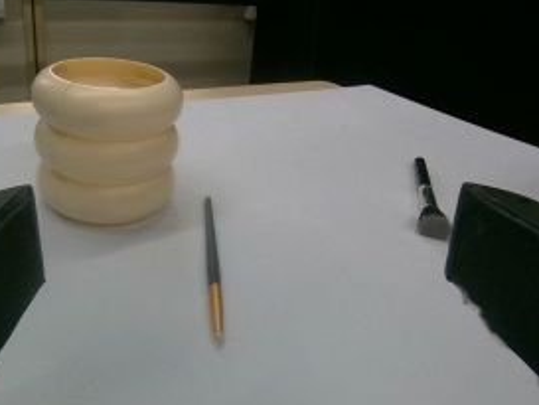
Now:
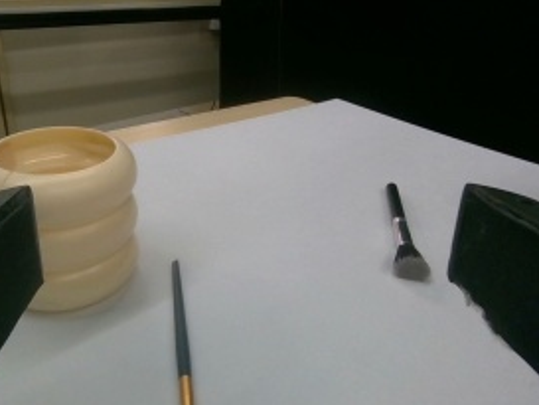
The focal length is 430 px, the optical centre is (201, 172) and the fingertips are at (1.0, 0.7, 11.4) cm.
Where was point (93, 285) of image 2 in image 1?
[131, 203]
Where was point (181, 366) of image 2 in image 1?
[211, 276]
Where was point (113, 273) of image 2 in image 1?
[150, 197]
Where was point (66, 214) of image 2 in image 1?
[114, 128]
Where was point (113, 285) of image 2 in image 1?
[148, 208]
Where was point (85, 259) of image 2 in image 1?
[126, 177]
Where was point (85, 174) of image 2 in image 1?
[138, 93]
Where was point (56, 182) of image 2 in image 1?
[109, 97]
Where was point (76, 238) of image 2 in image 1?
[119, 154]
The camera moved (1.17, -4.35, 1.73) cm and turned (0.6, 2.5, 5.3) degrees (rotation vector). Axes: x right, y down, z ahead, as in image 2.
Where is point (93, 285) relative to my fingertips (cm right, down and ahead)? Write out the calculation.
Match in image 1: (131, 203)
Lens distortion: small
Corrected for the turn = (131, 203) rotated by (-0.6, -2.5, -5.3) degrees = (115, 215)
Shift in y = 215 - 285 = -70 px
Pixels from centre = 215 - 172 = 43 px
Depth = (focal length · move down - pixels from centre · move ahead) / shift = (430 · (-4.35) - 43 · 1.73) / (-70) = (-1870.5 - 74.39) / (-70) = -1944.89 / (-70) = 27.8 cm
Right of the camera = (x - centre x) · depth / focal length = (93 - 201) · 27.8 / 430 = -7.0 cm
Down from the camera = (y - centre y) · depth / focal length = (285 - 172) · 27.8 / 430 = 7.3 cm
Offset = (right, down, depth) - fingertips = (-7.0, 7.3, 27.8) - (1.0, 0.7, 11.4) = (-8.0, 6.6, 16.4) cm
Between the fingers? no
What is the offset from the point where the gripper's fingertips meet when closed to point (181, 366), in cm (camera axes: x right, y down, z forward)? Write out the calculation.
Match in image 1: (211, 276)
Lens distortion: small
Corrected for the turn = (211, 276) rotated by (-0.6, -2.5, -5.3) degrees = (202, 280)
Shift in y = 280 - 366 = -86 px
Pixels from centre = 280 - 172 = 108 px
Depth = (focal length · move down - pixels from centre · move ahead) / shift = (430 · (-4.35) - 108 · 1.73) / (-86) = (-1870.5 - 186.84) / (-86) = -2057.34 / (-86) = 23.9 cm
Right of the camera = (x - centre x) · depth / focal length = (181 - 201) · 23.9 / 430 = -1.1 cm
Down from the camera = (y - centre y) · depth / focal length = (366 - 172) · 23.9 / 430 = 10.8 cm
Offset = (right, down, depth) - fingertips = (-1.1, 10.8, 23.9) - (1.0, 0.7, 11.4) = (-2.1, 10.1, 12.5) cm
Between the fingers? no
